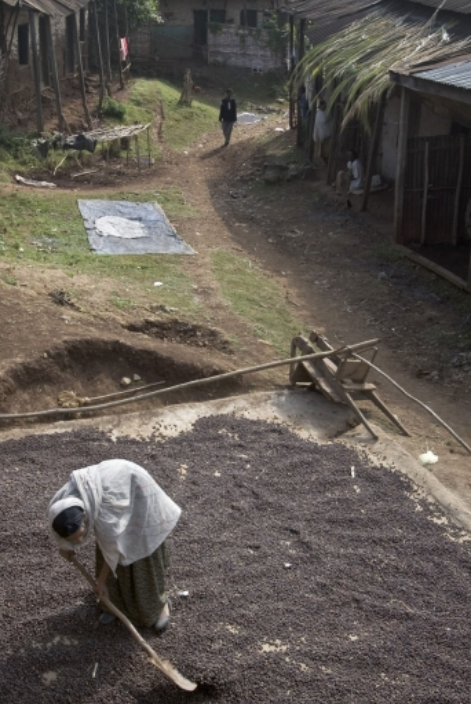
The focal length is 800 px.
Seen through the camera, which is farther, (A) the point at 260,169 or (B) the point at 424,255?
(A) the point at 260,169

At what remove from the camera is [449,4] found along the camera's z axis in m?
14.1

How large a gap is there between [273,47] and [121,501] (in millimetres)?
24894

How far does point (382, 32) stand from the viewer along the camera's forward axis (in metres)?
14.5

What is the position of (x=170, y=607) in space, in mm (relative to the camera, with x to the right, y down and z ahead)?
(-402, 1569, 4864)

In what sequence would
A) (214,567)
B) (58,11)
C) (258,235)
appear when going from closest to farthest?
(214,567) < (258,235) < (58,11)

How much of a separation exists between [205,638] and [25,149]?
1375 centimetres

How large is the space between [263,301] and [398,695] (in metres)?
6.75

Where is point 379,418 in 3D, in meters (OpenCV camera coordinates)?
(1.37, 0.63, 7.55)

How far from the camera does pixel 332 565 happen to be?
5.23 metres

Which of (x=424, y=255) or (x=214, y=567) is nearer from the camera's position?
(x=214, y=567)

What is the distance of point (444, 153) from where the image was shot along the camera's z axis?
1170 centimetres

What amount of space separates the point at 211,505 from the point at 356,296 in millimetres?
5860

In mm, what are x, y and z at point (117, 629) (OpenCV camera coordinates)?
(-696, 1639, 4674)

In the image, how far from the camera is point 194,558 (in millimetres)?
5246

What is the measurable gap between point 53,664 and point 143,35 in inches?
1004

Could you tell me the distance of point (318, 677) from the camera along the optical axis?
172 inches

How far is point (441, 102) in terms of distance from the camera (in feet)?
41.7

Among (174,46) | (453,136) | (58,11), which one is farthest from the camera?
(174,46)

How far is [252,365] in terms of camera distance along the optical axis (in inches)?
328

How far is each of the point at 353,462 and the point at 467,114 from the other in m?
7.99

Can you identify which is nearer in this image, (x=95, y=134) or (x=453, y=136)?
(x=453, y=136)

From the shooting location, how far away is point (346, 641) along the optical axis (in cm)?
462
